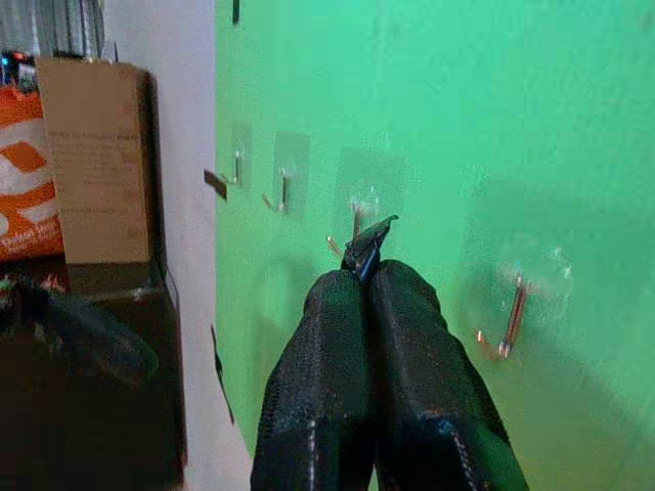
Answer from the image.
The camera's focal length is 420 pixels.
Question: I want the one farther from the camera, the surface at (495,326) or the surface at (578,68).
Answer: the surface at (495,326)

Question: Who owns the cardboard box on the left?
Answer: The photo doesn't show who owns the cardboard box.

Question: For my depth test, please say which of the spot seen at (370,242) and the surface at (322,40) is the farther object.
Answer: the surface at (322,40)

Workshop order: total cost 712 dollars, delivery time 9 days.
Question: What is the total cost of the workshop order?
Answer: 712 dollars

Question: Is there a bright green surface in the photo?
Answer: Yes, there is.

Question: Estimate the real-world distance between the spot seen at (370,242) and the surface at (578,68).
Answer: 0.072 metres

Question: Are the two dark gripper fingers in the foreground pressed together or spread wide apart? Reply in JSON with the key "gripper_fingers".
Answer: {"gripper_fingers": "pressed together"}

Question: Given the surface at (119,216) and the surface at (556,292), return the one farther from the camera.
Answer: the surface at (119,216)

